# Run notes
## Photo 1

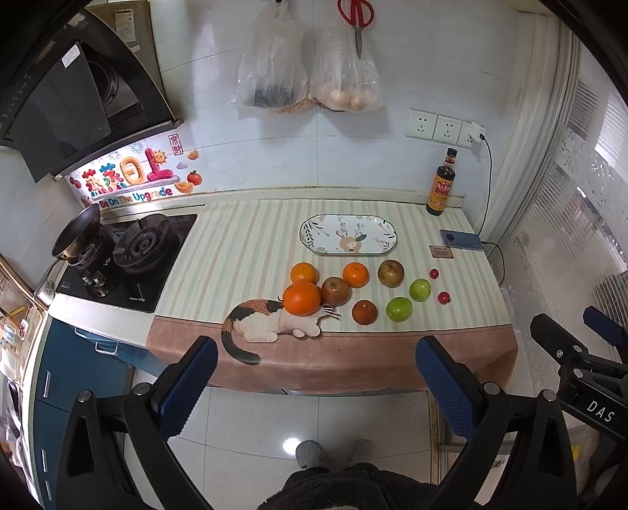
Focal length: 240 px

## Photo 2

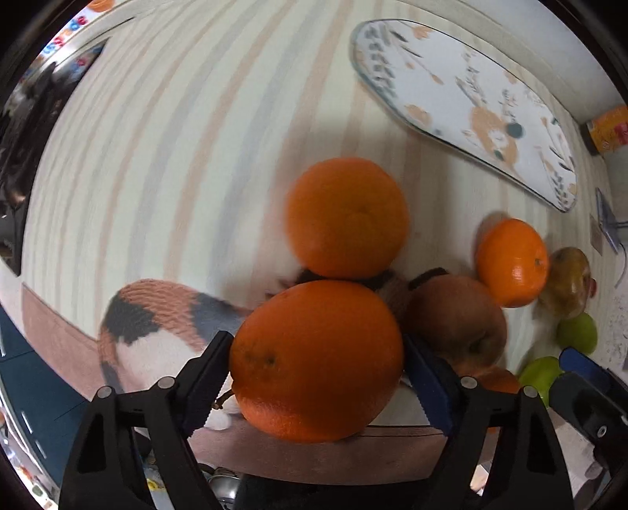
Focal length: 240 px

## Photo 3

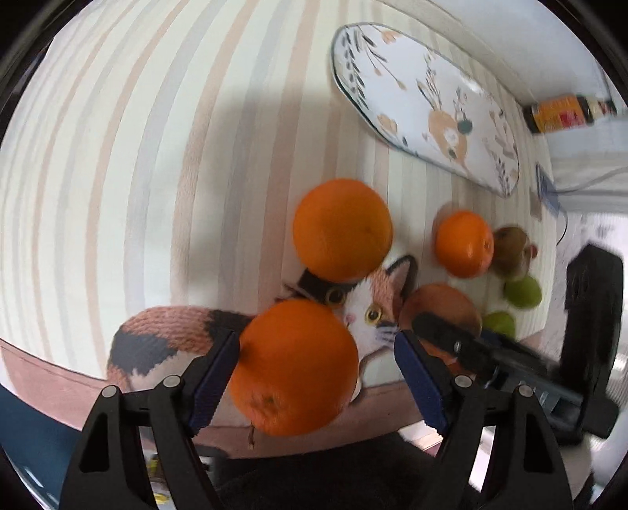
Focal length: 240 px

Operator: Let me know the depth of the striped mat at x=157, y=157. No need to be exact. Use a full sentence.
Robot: Along the camera's viewing axis, the striped mat at x=157, y=157 is 128 mm out.
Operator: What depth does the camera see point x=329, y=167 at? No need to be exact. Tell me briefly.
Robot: Along the camera's viewing axis, point x=329, y=167 is 166 mm out.
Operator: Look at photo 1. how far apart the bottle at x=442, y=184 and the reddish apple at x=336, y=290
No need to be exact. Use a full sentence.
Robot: The Euclidean distance from the bottle at x=442, y=184 to the reddish apple at x=336, y=290 measures 493 mm.
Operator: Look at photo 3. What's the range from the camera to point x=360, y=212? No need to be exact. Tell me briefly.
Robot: The picture puts point x=360, y=212 at a depth of 131 mm.
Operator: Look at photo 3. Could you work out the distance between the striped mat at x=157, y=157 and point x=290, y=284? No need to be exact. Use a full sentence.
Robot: Taking depth into account, the striped mat at x=157, y=157 and point x=290, y=284 are 133 mm apart.
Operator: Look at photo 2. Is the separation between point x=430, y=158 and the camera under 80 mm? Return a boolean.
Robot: False
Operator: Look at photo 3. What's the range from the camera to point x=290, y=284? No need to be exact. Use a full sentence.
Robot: As far as I can tell, point x=290, y=284 is 166 mm from the camera.
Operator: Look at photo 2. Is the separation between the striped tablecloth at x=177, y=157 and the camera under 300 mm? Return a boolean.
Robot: True
